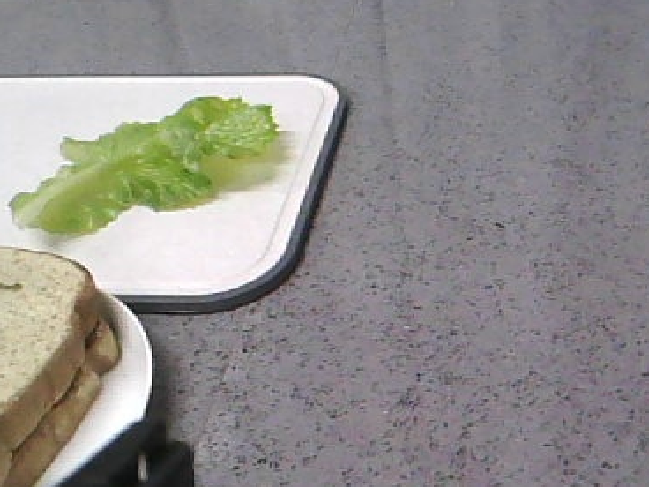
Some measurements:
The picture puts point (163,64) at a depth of 67.4 cm.
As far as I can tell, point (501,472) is 33.4 cm from the camera.
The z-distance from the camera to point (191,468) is 12.1 cm.
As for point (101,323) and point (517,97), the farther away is point (517,97).
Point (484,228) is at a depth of 46.2 cm.
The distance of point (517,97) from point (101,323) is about 31.7 cm.
